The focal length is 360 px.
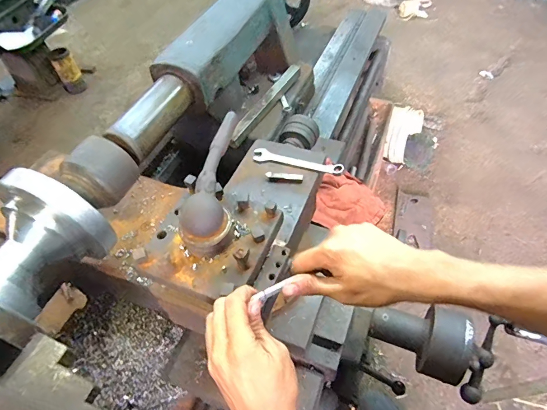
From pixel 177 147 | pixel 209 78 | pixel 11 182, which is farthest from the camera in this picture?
pixel 177 147

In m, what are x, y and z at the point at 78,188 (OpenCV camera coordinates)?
(-0.284, -0.025, 0.535)

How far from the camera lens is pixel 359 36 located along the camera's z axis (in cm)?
117.1

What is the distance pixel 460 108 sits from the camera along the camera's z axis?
2.170 m

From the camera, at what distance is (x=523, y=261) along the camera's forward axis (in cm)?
167.1

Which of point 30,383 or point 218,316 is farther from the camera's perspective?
point 30,383

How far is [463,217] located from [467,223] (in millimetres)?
35

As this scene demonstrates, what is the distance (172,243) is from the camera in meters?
0.443

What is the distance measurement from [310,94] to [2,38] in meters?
2.195

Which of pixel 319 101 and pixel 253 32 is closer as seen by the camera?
pixel 253 32

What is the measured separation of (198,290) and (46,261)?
0.241 m

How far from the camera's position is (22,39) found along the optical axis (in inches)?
86.80

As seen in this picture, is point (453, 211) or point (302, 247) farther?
point (453, 211)

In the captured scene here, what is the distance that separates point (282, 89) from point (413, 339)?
0.616 metres

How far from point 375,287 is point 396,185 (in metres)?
1.621

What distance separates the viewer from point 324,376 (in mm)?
559

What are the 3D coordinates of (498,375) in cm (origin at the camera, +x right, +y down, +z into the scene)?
(79.0, 59.8, 126.7)

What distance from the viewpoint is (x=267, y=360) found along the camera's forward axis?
0.313m

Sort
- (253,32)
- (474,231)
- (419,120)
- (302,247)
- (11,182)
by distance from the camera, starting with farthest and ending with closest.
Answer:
(419,120) → (474,231) → (253,32) → (302,247) → (11,182)

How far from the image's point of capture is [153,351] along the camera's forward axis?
66.7 cm

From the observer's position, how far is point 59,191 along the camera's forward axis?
464mm

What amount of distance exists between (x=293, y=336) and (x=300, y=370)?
7.4cm

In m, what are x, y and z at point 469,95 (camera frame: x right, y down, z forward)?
(1.195, -0.668, 2.199)
